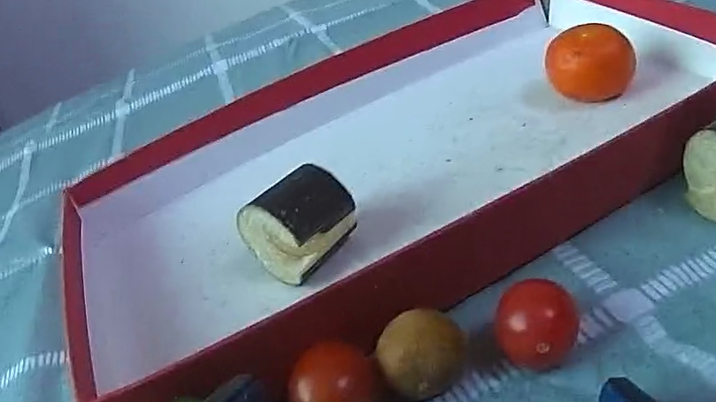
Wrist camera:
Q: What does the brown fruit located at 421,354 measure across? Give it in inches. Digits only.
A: 1.0
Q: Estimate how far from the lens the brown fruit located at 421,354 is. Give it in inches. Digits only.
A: 7.2
